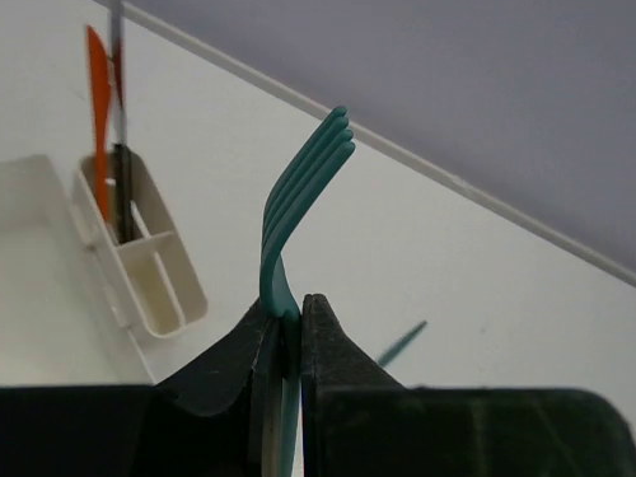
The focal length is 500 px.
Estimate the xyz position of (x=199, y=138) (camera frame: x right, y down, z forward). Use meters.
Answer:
(-0.130, -0.110, 0.544)

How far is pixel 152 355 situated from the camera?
1.359 feet

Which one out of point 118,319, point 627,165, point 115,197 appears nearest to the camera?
point 118,319

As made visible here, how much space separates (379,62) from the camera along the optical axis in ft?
1.995

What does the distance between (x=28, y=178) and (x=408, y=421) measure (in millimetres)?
396

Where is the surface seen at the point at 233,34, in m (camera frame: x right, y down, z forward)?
(-0.105, -0.252, 0.619)

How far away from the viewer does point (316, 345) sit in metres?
0.099

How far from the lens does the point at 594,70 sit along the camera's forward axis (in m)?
0.558

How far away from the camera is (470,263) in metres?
0.642

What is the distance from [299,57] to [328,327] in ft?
1.878

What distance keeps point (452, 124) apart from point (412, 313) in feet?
0.872

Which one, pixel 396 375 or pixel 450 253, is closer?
pixel 396 375

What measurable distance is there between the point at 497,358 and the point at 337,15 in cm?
43.9

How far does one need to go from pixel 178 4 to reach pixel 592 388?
70.6cm

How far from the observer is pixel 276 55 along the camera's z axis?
63.0cm

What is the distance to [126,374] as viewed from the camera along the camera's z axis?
367 millimetres

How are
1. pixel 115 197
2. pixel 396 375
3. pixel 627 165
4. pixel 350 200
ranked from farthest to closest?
pixel 627 165, pixel 350 200, pixel 396 375, pixel 115 197

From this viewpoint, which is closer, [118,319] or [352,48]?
[118,319]

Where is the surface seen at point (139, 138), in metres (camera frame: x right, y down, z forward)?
(-0.184, -0.103, 0.510)

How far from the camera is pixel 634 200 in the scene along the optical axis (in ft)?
2.299

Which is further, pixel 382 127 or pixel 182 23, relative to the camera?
pixel 382 127

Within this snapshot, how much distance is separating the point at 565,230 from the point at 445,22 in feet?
1.337

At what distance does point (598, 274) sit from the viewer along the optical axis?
75.8cm
